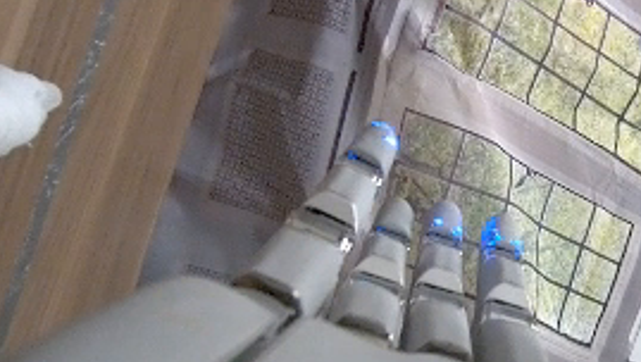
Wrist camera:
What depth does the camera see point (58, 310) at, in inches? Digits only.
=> 18.5
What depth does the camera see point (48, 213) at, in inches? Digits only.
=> 16.1
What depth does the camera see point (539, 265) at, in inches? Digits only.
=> 23.4
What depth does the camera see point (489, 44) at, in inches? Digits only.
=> 23.4
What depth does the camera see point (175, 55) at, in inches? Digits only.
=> 21.5
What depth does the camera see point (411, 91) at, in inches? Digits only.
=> 23.4
